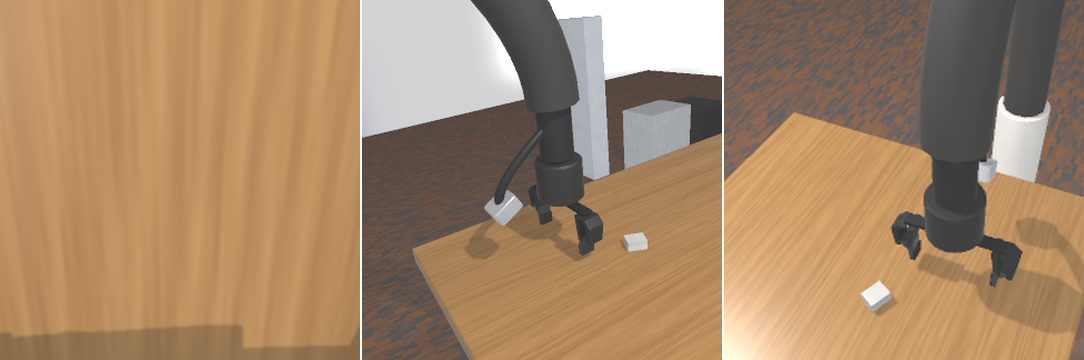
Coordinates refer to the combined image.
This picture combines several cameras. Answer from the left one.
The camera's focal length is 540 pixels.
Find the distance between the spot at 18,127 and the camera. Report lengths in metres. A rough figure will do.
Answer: Around 0.10m
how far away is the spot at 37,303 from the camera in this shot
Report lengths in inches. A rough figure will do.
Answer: Around 4in
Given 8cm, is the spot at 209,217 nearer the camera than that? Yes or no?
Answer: No
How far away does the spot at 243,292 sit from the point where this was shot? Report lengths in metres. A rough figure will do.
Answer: Around 0.11m
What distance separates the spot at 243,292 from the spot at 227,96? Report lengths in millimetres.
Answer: Around 40mm
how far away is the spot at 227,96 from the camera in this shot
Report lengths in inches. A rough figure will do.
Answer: Around 4in
